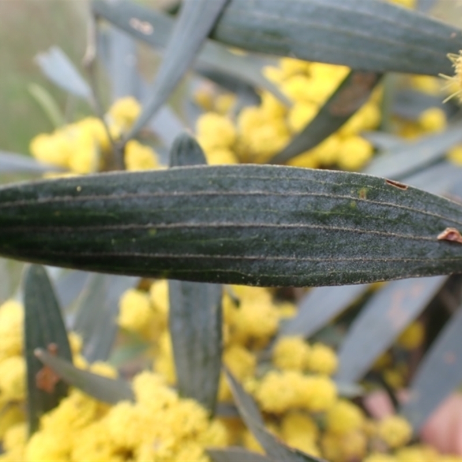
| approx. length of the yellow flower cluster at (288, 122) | 3.0 centimetres |
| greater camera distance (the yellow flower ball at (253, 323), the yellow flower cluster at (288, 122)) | the yellow flower cluster |
